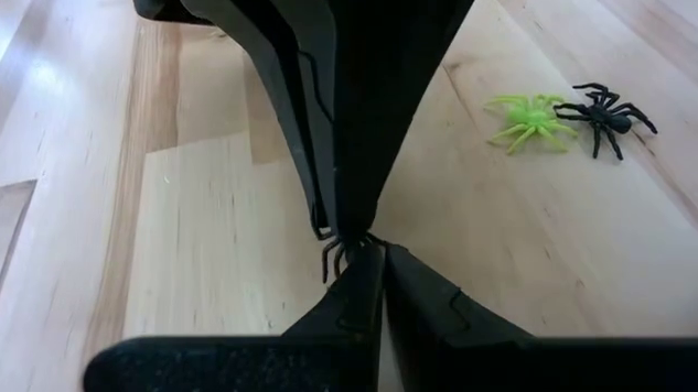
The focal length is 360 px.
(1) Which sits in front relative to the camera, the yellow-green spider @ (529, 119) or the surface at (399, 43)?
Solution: surface at (399, 43)
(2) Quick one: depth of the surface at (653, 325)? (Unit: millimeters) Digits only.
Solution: 93
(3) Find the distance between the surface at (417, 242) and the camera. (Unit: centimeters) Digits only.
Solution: 11.1
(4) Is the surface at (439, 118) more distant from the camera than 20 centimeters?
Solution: Nope.
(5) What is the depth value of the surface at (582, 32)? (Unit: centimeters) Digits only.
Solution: 15.8
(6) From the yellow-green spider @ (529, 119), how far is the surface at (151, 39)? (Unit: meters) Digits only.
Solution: 0.185
